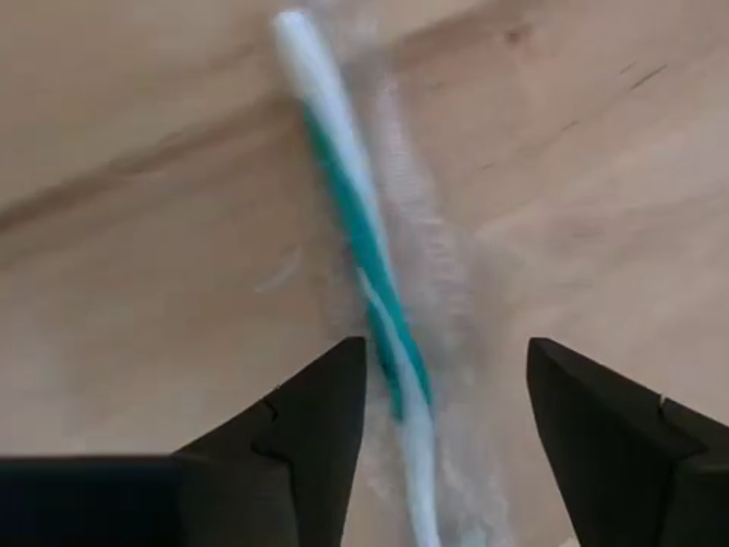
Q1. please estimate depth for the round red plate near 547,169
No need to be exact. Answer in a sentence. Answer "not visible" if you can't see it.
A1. not visible

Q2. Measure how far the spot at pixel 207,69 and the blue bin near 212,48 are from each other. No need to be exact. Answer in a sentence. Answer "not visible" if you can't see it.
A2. not visible

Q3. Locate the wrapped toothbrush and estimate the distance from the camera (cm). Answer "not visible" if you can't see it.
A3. 365,274, 11 centimeters

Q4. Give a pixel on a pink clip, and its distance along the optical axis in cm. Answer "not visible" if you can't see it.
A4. not visible

